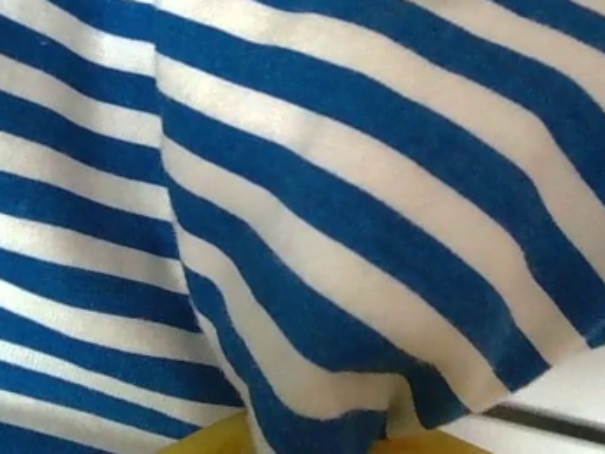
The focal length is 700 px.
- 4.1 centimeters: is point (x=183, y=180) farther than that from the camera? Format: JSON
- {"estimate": true}
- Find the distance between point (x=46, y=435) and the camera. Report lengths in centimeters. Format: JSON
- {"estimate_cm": 10.2}
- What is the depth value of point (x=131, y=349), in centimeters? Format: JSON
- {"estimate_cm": 10.0}
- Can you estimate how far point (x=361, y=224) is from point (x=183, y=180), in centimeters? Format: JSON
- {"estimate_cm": 2.7}
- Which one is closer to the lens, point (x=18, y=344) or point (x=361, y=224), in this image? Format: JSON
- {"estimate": "point (x=361, y=224)"}
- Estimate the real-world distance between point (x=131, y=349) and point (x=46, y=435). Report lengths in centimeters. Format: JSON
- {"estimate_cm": 1.9}
